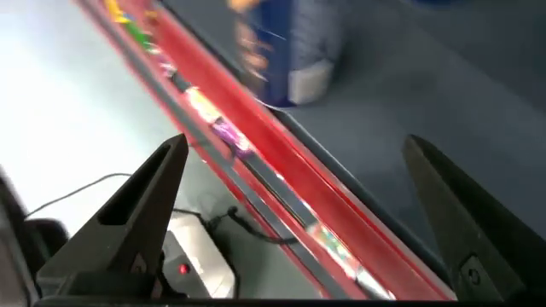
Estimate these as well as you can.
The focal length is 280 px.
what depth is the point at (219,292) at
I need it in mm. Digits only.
877
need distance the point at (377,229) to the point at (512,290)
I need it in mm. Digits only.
115
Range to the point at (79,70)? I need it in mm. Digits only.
1336
